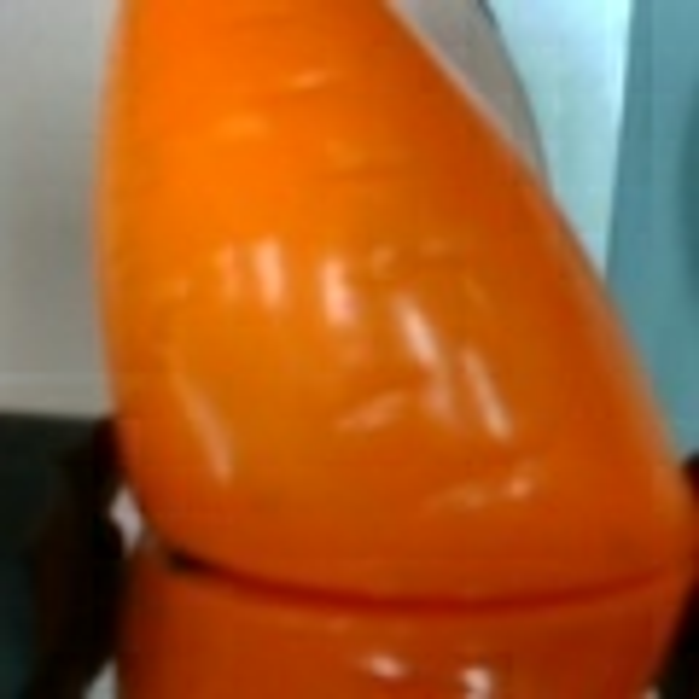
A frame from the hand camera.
Along the viewing direction, how far away is pixel (637, 212)? Roughly is fine.
0.18 m.
How far off is pixel (637, 230) from whoever took this picture? Roughly is fine.
0.18 m.
Give the range difference of pixel (672, 206) relative to pixel (602, 200). Roughly is fine.
0.04 m.
How far back from the lens is pixel (37, 294)? Roughly is fine.
0.17 m.
Determine whether pixel (614, 265) is located at a distance greater than 0.3 m from the camera. Return a boolean.
False
Quick sanity check: pixel (8, 329) more than 0.1 m out from the camera? Return a boolean.
True
